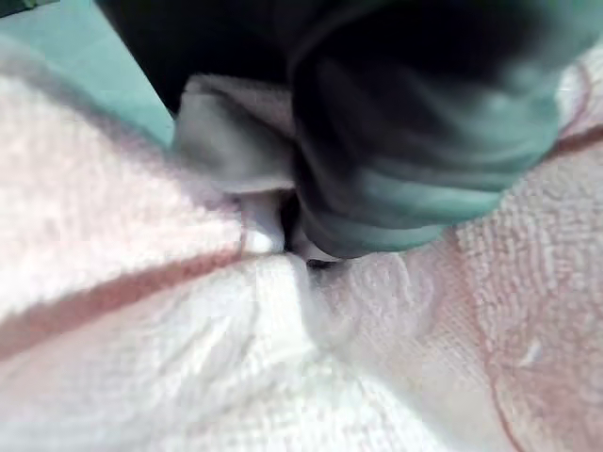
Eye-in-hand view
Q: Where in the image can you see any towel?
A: column 141, row 330
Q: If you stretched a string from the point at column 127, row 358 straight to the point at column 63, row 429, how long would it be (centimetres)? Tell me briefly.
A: Roughly 2.0 cm.
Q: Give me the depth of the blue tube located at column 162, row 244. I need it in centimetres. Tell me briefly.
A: I can't spot any blue tube.
